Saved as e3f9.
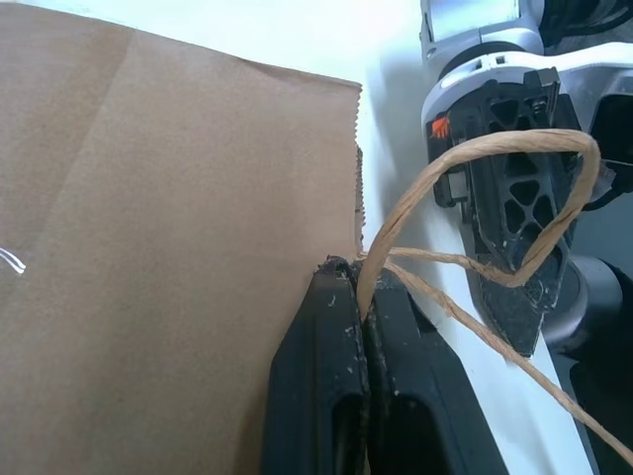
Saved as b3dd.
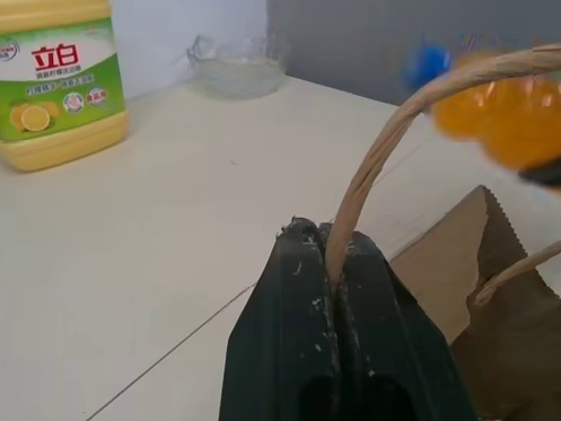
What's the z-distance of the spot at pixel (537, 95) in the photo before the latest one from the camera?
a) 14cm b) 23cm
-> a)
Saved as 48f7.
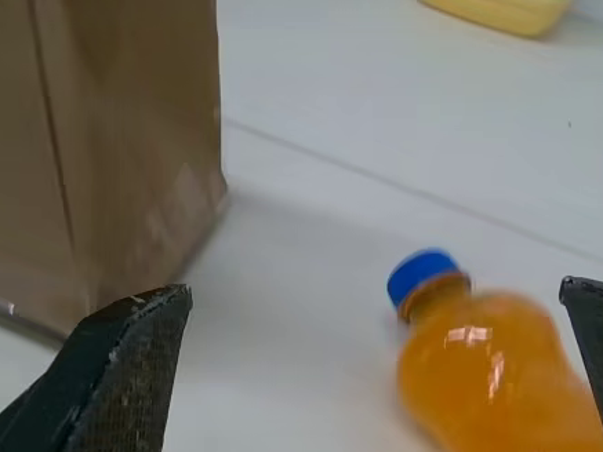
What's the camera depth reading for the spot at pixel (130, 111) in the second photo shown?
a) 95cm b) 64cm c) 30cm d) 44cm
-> b)
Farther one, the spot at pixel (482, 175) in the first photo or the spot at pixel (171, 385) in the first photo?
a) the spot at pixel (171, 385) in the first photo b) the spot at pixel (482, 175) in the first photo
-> b)
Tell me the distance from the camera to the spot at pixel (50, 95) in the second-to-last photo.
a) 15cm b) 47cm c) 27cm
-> b)
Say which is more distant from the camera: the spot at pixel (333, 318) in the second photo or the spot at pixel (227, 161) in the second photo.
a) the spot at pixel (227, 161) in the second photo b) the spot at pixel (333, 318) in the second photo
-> a)
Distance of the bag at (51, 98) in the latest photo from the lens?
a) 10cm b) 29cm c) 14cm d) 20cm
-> c)
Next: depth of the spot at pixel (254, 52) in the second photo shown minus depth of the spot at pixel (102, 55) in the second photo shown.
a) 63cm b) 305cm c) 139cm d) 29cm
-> d)
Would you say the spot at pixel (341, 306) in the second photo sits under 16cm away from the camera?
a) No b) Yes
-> b)
